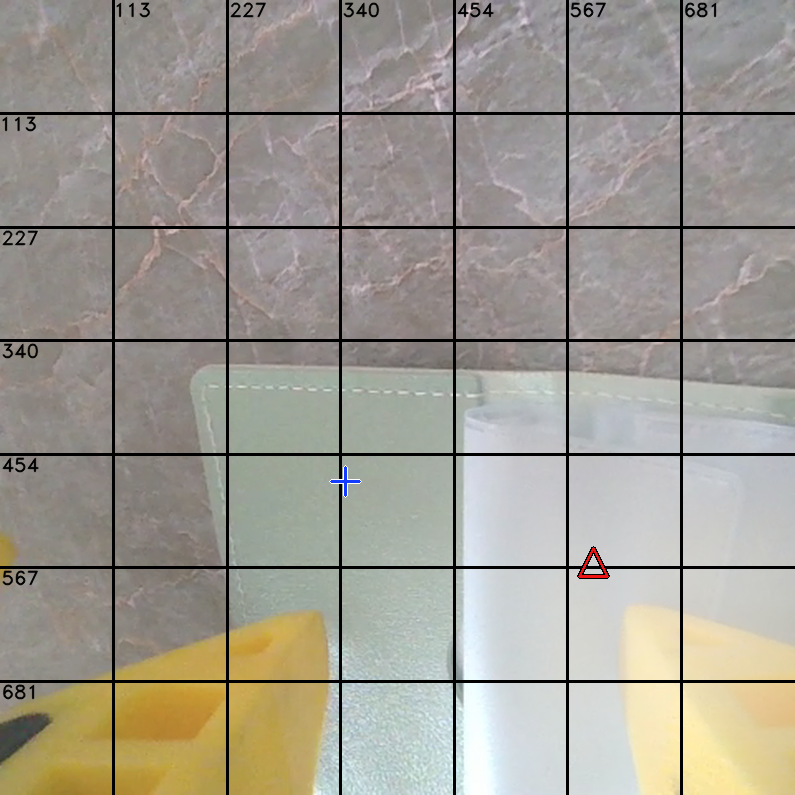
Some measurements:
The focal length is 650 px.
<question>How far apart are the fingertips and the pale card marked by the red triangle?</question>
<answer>~2.3 cm</answer>
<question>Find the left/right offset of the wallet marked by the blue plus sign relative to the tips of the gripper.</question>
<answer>2.6 cm to the left</answer>
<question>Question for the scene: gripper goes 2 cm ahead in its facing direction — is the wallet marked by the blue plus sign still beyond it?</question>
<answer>yes</answer>
